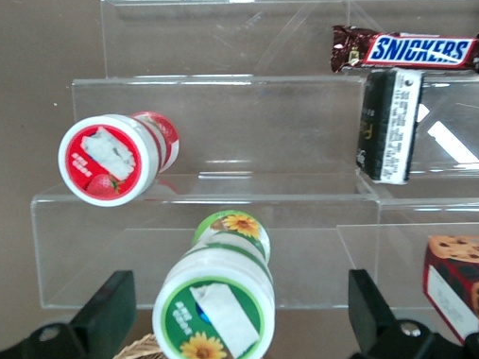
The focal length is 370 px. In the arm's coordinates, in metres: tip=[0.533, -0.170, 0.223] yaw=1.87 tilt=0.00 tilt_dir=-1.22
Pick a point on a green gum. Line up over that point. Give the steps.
Green gum: at (217, 306)
Going straight down, the gripper lands at: (244, 265)
Gap right in the picture ≈ -0.012 m
Gap up in the picture ≈ -0.015 m
Picture right, in the arm's axes = (cos(yaw), sin(yaw)) = (cos(1.87), sin(1.87)) = (-0.295, 0.956)
Picture up, in the arm's axes = (-sin(yaw), cos(yaw)) = (-0.956, -0.295)
Move = gap right × picture right + gap up × picture up = -0.012 × (-0.295, 0.956) + (-0.015) × (-0.956, -0.295) = (0.018, -0.007) m
Target = tip + move = (0.533, -0.170) + (0.018, -0.007) = (0.551, -0.177) m
Length of the move = √(0.018² + (-0.007)²) = 0.019 m
Lined up already (within 0.02 m)? 0.019 < 0.02, so yes
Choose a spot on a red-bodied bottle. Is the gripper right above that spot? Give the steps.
Red-bodied bottle: at (115, 158)
Going straight down, the gripper lands at: (244, 265)
Gap right in the picture ≈ -0.078 m
Gap up in the picture ≈ 0.042 m
Picture right, in the arm's axes = (cos(yaw), sin(yaw)) = (cos(1.87), sin(1.87)) = (-0.295, 0.956)
Picture up, in the arm's axes = (-sin(yaw), cos(yaw)) = (-0.956, -0.295)
Move = gap right × picture right + gap up × picture up = -0.078 × (-0.295, 0.956) + 0.042 × (-0.956, -0.295) = (-0.017, -0.087) m
Target = tip + move = (0.533, -0.170) + (-0.017, -0.087) = (0.516, -0.257) m
Length of the move = √((-0.017)² + (-0.087)²) = 0.089 m
Lined up (within 0.02 m)? 0.089 ≥ 0.02, so no
